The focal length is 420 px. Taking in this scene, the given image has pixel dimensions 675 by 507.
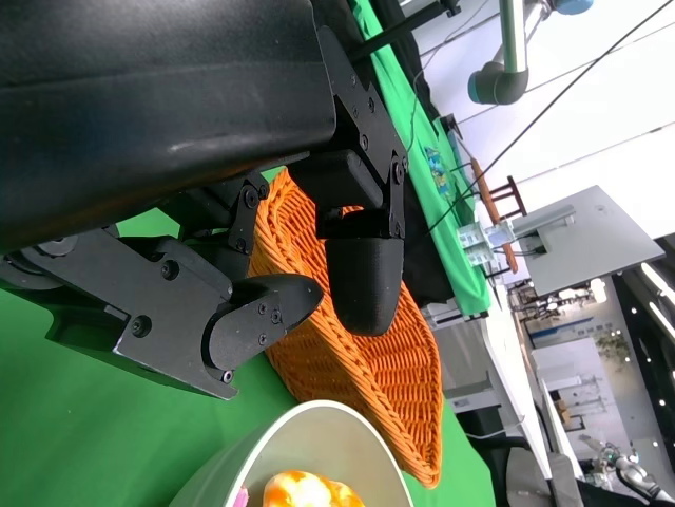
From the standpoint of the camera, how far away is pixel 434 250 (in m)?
0.991

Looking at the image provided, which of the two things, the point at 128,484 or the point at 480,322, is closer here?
the point at 128,484

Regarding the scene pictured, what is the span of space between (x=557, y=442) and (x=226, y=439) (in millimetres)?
2244

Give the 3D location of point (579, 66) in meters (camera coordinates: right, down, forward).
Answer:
(1.002, -0.803, 1.737)

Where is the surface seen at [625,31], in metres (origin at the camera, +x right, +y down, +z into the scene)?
(1.134, -0.899, 1.640)

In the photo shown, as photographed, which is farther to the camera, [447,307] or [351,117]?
[447,307]

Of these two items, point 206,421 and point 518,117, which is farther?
point 518,117

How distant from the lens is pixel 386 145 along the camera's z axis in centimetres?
15.2

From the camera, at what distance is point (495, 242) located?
100.8 centimetres

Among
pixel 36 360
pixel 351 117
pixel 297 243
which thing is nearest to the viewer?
pixel 351 117

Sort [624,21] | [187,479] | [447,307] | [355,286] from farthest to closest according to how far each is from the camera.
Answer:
[624,21]
[447,307]
[187,479]
[355,286]

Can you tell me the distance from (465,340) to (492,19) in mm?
1322

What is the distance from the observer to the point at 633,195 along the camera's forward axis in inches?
77.05

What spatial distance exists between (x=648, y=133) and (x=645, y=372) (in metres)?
4.447

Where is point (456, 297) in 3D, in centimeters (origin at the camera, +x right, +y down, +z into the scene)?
(27.8, 10.7, 103.0)

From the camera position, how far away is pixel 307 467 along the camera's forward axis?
302 millimetres

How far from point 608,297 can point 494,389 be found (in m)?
4.740

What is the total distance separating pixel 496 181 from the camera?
1998mm

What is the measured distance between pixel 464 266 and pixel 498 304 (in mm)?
586

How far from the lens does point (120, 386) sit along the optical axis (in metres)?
0.231

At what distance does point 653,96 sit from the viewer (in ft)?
5.631

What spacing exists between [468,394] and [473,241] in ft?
1.737

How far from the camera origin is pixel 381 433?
322mm
